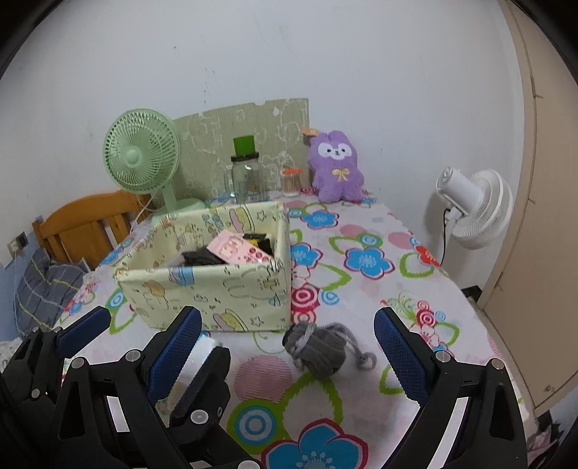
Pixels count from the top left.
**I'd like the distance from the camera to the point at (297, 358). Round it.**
It's about 8 in away.

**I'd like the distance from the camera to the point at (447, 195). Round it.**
It's about 21 in away.

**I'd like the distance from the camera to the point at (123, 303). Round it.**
It's about 11 in away.

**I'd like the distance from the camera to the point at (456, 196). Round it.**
It's about 21 in away.

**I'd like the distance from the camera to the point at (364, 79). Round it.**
It's about 20 in away.

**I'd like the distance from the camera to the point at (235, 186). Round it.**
It's about 21 in away.

